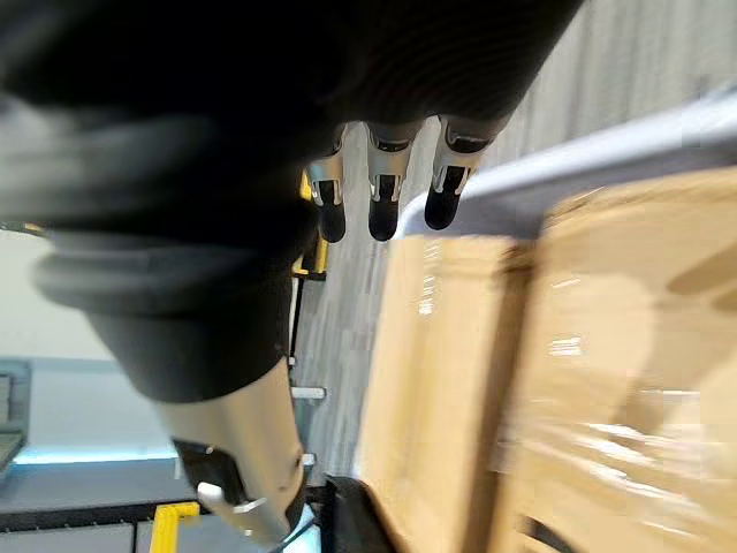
Input: State how much farther from the camera the point at (275, 457) is than the point at (468, 96). Give it in m.
Output: 0.023 m
Input: How far is the point at (275, 457) away from the point at (532, 23) (m)?
Output: 0.106 m
Input: Please give distance of the point at (181, 270) from the point at (286, 489). Give it in m.
Output: 0.076 m
Input: depth of the point at (286, 489)
Give it in m.
Output: 0.100 m
Input: What's the range from the camera to the point at (86, 301) (m)?
Output: 0.055 m
Input: Camera distance of the point at (181, 270) (m)?
Output: 0.054 m
Input: Find the depth of the point at (532, 23). Give it in m.
Output: 0.055 m
Input: The point at (468, 96) is how far from the point at (86, 301) (m)?
Output: 0.076 m
